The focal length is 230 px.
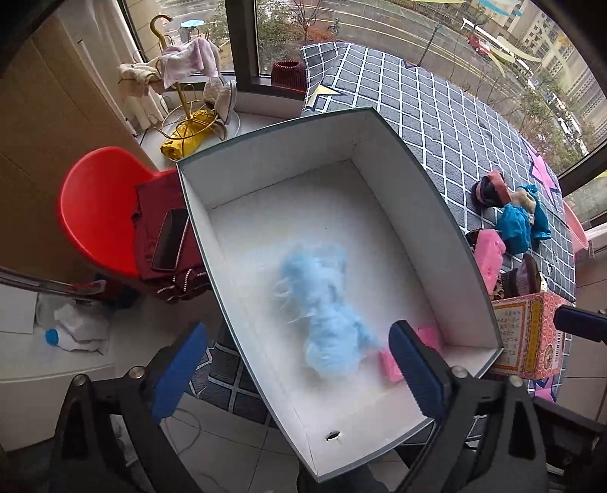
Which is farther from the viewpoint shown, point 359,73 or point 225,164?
point 359,73

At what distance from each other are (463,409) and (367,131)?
26.0cm

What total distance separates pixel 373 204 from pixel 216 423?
0.879 metres

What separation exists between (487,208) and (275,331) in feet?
1.266

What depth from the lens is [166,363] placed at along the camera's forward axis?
0.241 feet

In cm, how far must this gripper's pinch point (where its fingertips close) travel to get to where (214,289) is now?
5.7

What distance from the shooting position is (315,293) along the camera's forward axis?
0.667 ft

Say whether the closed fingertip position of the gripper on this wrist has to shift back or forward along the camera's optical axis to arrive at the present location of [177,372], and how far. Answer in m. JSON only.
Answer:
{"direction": "back", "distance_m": 0.053}

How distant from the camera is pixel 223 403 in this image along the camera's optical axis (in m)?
0.208

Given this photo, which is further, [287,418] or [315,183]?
[315,183]

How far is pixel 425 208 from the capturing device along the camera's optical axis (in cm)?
19.6

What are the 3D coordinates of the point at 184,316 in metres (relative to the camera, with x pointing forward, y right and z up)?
(0.761, -0.414, -0.209)

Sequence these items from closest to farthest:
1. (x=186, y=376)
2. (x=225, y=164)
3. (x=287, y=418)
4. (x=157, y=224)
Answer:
1. (x=186, y=376)
2. (x=287, y=418)
3. (x=225, y=164)
4. (x=157, y=224)

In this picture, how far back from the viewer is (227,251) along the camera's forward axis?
0.246 metres

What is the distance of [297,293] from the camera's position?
0.212 metres

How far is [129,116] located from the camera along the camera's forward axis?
779 millimetres

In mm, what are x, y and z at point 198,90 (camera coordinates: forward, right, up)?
(786, -454, 766)

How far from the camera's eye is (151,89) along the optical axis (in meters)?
0.451

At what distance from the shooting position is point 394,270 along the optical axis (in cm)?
25.3

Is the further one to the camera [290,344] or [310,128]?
[290,344]

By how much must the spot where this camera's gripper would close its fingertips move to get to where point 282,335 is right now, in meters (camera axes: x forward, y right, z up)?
(0.097, -0.016, -0.043)

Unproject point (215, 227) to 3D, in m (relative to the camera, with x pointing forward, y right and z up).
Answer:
(0.252, -0.093, 0.036)

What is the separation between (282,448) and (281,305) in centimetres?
78.1

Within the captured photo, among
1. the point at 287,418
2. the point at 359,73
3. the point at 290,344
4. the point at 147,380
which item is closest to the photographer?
the point at 147,380

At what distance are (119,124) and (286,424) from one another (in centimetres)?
81.2

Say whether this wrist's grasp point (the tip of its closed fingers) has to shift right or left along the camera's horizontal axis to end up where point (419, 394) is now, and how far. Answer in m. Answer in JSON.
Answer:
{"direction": "right", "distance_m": 0.048}

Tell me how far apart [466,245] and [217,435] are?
947 mm
